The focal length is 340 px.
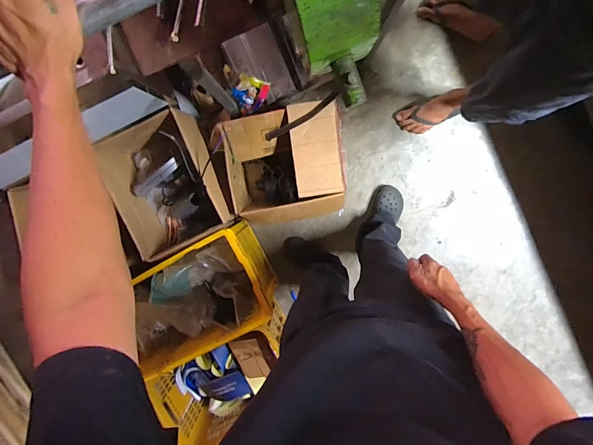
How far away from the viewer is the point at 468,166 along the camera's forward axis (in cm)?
130.2

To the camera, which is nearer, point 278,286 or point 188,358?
point 188,358

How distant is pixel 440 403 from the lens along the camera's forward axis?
0.383 meters

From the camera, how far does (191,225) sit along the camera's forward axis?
126.4cm

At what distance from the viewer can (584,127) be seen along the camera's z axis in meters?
1.180

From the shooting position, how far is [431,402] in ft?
1.257

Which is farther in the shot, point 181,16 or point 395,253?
point 395,253

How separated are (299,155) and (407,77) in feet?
1.928

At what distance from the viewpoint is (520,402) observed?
0.403m

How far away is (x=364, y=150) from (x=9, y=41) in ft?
3.699

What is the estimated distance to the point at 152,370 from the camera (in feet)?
3.774

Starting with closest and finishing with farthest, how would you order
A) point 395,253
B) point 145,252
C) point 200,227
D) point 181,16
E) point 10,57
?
1. point 10,57
2. point 181,16
3. point 395,253
4. point 145,252
5. point 200,227

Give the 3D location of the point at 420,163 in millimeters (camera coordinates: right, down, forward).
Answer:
(480, -229, 1313)

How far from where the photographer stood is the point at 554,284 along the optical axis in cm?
143.2

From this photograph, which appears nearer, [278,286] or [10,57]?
[10,57]

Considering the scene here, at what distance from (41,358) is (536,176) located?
1.625 metres

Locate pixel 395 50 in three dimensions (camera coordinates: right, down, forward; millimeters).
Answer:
(379, -661, 1304)

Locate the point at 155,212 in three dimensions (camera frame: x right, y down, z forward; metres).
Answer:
(-0.518, -0.035, 1.248)

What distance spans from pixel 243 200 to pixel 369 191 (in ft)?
1.618

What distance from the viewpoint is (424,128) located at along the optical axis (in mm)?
1271

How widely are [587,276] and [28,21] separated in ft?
5.781

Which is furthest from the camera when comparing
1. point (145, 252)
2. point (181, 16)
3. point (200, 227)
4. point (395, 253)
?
point (200, 227)

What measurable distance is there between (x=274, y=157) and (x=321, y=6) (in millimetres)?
818
